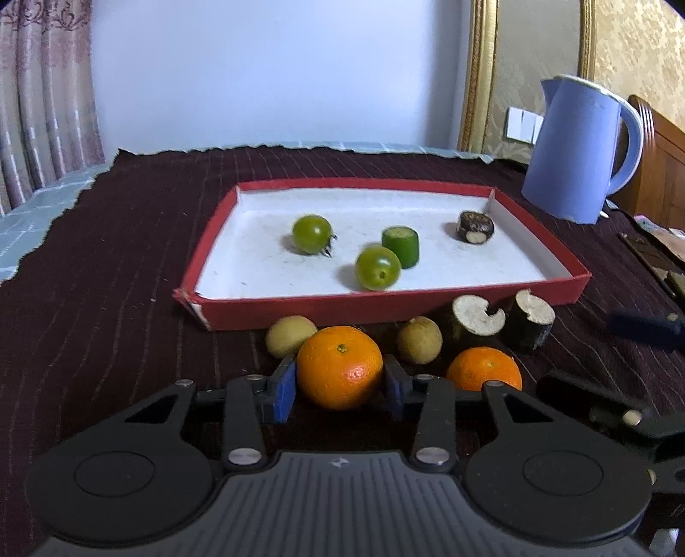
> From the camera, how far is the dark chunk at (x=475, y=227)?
29.2 centimetres
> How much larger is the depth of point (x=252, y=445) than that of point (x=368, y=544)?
2.6 centimetres
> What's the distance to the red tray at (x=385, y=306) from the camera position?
19.8 centimetres
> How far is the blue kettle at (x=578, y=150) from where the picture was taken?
34.5 centimetres
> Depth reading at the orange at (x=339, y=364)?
12.9 centimetres
